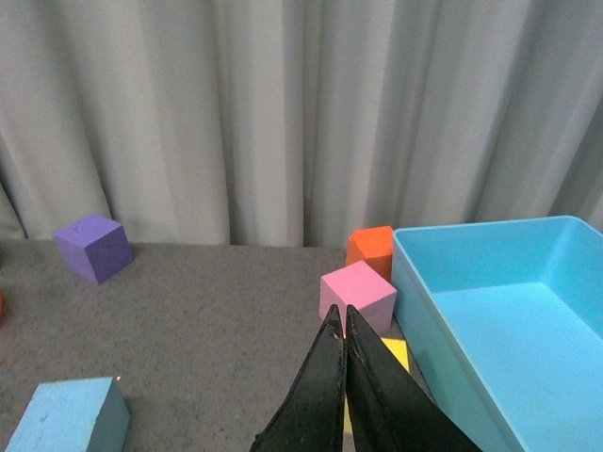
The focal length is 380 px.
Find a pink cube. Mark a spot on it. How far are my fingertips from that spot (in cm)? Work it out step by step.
Where the fingertips would meet: at (331, 314), depth ~ 10.0 cm
Pink cube: at (356, 297), depth ~ 37.7 cm
Ahead = object depth - fingertip depth = 37.7 - 10.0 = 27.7 cm
Right of the fingertips ~ 4.7 cm
Down from the fingertips ~ 4.4 cm
Total distance = sqrt(ahead**2 + right**2 + down**2) = sqrt(27.7**2 + 4.7**2 + 4.4**2) = 28.4 cm
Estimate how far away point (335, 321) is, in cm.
9.1
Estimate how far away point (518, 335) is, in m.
0.418
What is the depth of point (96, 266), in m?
0.472
